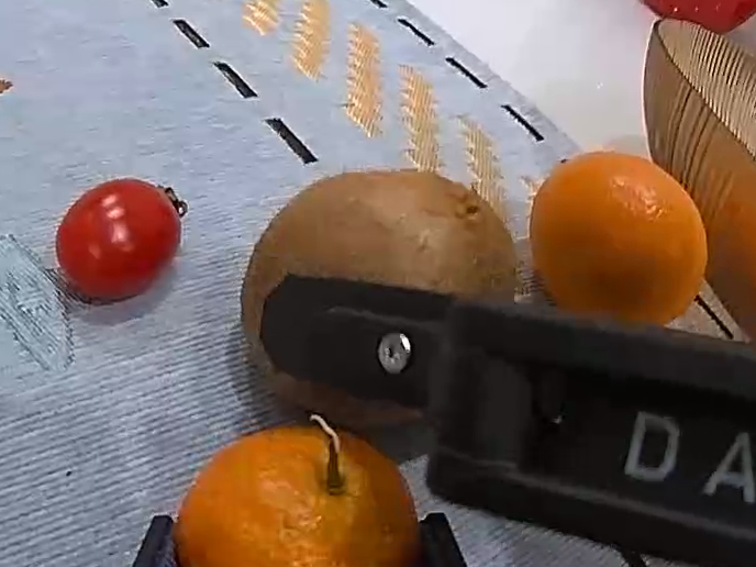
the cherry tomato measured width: 1 inch
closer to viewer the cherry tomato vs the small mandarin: the small mandarin
